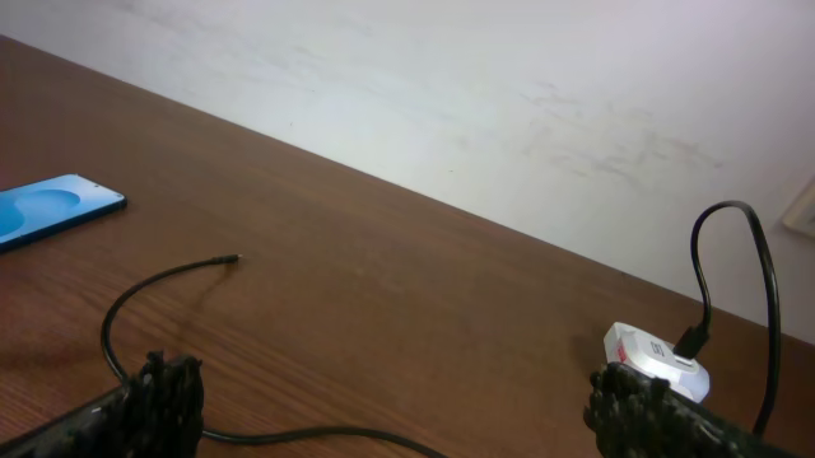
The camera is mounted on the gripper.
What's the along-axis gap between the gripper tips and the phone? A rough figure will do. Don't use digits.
Twenty-seven centimetres.
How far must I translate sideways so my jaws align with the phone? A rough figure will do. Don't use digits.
Thirty-two centimetres left.
